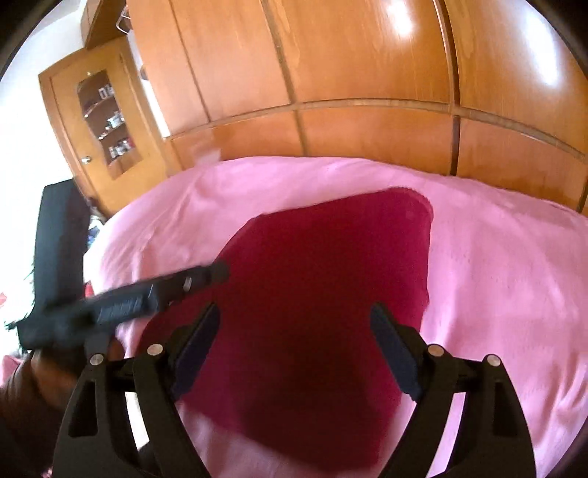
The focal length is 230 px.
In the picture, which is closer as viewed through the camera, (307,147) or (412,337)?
(412,337)

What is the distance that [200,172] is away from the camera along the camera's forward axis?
637mm

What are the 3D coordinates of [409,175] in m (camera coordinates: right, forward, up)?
(0.210, 0.363, 0.130)

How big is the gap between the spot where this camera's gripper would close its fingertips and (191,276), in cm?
7.8

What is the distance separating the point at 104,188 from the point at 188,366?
7.420ft

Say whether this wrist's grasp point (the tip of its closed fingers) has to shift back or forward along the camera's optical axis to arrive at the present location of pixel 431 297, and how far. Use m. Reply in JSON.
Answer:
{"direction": "forward", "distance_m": 0.078}

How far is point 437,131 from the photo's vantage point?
0.355m

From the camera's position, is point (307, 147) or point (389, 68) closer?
point (389, 68)

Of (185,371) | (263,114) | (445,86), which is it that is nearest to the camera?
(185,371)

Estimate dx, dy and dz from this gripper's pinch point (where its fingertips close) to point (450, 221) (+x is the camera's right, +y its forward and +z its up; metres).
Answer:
(0.223, 0.140, 0.073)

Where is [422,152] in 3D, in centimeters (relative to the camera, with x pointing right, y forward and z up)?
(28.3, 41.1, 20.7)

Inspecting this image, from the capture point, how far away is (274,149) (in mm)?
642

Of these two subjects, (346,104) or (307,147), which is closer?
(346,104)

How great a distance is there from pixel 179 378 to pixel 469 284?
10.82 inches

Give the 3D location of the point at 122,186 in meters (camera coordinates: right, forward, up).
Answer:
(-1.621, 1.611, 0.567)

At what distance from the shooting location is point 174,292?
0.434 ft

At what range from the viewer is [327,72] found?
0.391 metres

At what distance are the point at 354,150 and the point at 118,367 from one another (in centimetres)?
57.7

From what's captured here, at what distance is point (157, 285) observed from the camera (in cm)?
11.4

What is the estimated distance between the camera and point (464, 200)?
11.25 inches

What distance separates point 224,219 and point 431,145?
1.514ft

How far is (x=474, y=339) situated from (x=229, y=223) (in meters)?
0.412

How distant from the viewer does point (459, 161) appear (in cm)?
36.6

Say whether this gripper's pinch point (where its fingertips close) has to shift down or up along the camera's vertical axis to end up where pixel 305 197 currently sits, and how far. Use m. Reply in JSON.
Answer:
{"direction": "up", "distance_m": 0.125}

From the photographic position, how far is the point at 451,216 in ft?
0.897

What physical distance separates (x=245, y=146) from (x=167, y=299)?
686 mm

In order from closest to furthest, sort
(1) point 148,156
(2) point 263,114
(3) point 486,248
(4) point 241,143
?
1. (3) point 486,248
2. (2) point 263,114
3. (4) point 241,143
4. (1) point 148,156
